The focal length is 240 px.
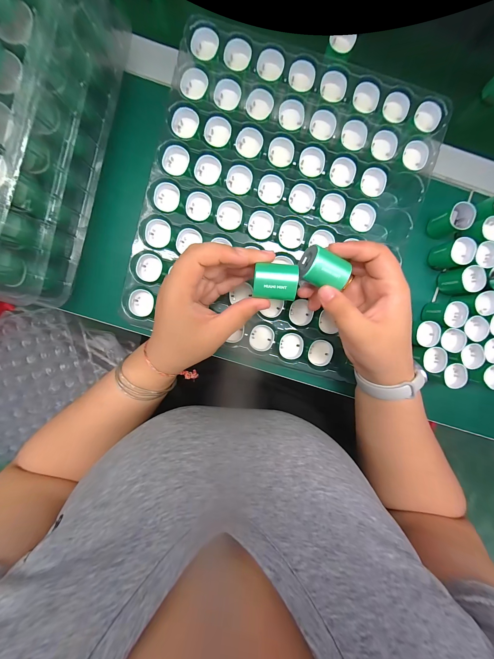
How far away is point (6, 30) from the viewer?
182mm

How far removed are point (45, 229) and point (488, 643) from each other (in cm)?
43.3

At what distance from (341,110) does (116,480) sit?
16.52 inches

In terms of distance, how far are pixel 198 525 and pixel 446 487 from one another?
267mm

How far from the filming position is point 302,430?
0.228 metres

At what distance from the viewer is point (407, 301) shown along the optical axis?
20.1 centimetres

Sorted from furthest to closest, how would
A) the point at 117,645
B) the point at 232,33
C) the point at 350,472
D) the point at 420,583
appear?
the point at 232,33 > the point at 350,472 > the point at 420,583 > the point at 117,645

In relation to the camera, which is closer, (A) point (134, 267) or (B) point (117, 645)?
(B) point (117, 645)

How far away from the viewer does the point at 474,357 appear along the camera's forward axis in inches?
11.47

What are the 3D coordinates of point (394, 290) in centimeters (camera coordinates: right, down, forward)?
(12.1, -3.2, 19.7)

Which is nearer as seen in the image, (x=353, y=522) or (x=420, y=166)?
(x=353, y=522)

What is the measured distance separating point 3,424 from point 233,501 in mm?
766

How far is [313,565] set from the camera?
0.147m

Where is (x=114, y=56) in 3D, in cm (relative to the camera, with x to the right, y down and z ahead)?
(-13.2, -27.2, 23.9)

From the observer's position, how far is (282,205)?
0.267 meters

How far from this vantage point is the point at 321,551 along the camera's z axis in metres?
0.154

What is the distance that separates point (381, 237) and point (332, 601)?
0.343m

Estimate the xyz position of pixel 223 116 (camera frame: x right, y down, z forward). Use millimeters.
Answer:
(-25, -228, 257)

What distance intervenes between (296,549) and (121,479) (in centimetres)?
13.1

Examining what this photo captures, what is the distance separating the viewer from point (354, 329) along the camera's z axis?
19.4 centimetres

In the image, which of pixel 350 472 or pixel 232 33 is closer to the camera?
pixel 350 472

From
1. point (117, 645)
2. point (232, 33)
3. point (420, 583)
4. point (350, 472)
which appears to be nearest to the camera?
point (117, 645)

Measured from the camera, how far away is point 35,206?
226 mm
